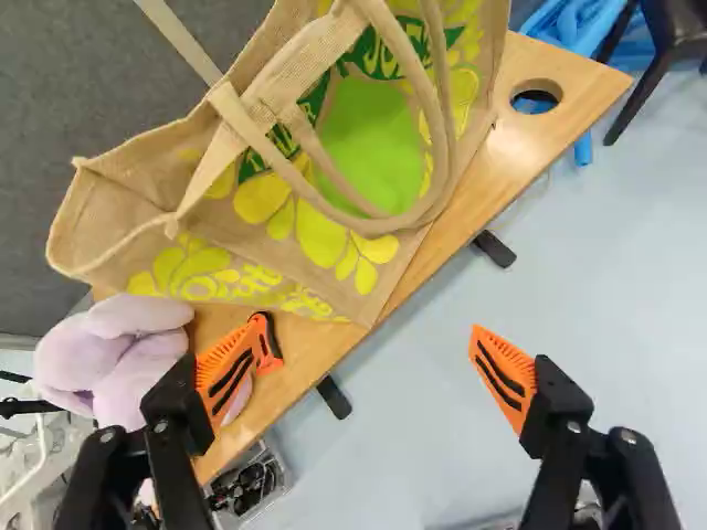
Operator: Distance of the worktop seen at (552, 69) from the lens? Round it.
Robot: 45cm
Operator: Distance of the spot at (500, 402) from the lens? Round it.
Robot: 14cm
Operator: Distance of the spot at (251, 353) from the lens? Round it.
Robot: 17cm
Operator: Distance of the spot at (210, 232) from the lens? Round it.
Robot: 25cm
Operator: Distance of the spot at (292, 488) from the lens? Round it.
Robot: 102cm
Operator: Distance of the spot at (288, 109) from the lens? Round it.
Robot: 23cm
